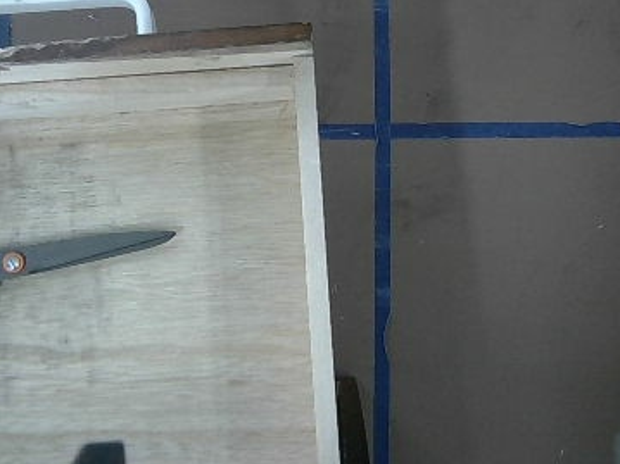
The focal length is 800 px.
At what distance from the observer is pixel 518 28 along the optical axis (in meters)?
0.49

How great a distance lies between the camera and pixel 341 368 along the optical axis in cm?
51.7

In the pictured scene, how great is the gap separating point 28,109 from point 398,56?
227 millimetres

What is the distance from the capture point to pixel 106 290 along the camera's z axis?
1.310ft

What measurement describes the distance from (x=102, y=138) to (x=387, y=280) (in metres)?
0.20

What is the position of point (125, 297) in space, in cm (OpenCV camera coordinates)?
(-9.1, 3.2, 39.9)

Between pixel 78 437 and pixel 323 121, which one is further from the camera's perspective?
pixel 323 121

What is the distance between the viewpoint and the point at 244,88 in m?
0.38

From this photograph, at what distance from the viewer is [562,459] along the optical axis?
52.0 centimetres

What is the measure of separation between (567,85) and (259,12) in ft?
0.65

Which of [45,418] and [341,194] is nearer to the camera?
[45,418]

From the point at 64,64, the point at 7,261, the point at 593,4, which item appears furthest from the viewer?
the point at 593,4

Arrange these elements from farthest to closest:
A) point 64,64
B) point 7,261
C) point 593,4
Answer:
point 593,4 > point 7,261 > point 64,64

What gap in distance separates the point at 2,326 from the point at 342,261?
206mm

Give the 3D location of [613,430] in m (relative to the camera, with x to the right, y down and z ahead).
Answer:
(0.191, 0.124, 0.518)

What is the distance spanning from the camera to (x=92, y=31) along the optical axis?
0.50m

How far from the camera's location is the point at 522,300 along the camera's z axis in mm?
510

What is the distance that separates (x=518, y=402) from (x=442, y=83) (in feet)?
0.68

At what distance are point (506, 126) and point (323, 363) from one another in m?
0.22

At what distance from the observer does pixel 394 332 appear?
514 mm

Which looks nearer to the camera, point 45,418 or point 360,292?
point 45,418

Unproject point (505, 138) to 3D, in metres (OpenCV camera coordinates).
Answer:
(0.122, -0.058, 0.499)

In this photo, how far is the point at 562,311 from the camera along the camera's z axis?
510 millimetres
